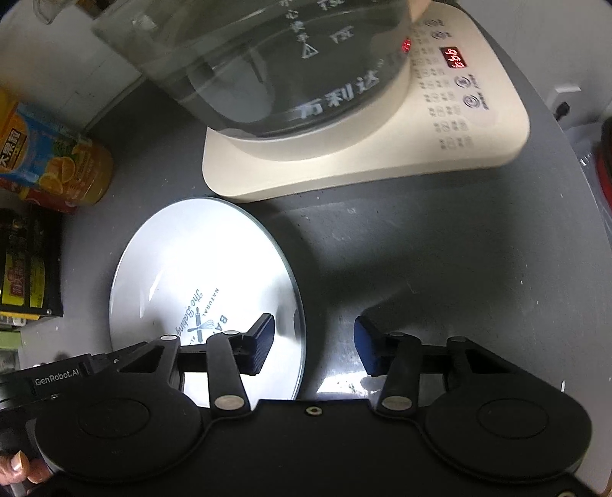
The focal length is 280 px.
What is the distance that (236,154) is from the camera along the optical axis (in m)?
0.18

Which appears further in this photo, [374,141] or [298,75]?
[374,141]

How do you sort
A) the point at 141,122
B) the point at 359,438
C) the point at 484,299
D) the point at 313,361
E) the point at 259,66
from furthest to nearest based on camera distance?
1. the point at 141,122
2. the point at 313,361
3. the point at 484,299
4. the point at 259,66
5. the point at 359,438

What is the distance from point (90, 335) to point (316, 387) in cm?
26.9

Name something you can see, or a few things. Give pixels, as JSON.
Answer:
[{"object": "dark box", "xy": [30, 260]}, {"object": "glass kettle", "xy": [267, 57]}]

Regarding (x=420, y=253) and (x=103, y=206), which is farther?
(x=103, y=206)

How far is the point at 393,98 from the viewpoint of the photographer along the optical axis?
0.447 ft

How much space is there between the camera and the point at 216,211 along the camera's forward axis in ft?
0.55

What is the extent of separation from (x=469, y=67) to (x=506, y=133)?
5.6 centimetres

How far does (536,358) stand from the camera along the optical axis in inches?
4.98

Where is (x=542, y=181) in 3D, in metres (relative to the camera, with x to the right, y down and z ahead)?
(0.152, -0.048, 0.140)

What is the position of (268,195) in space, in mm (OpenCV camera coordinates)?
(-29, -37, 178)

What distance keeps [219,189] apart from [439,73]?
0.542 ft

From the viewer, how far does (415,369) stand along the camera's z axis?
72mm

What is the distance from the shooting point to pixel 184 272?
19.5 cm

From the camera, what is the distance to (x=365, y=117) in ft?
0.44

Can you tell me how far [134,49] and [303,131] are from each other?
9.0 centimetres

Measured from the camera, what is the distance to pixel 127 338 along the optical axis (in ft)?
0.62
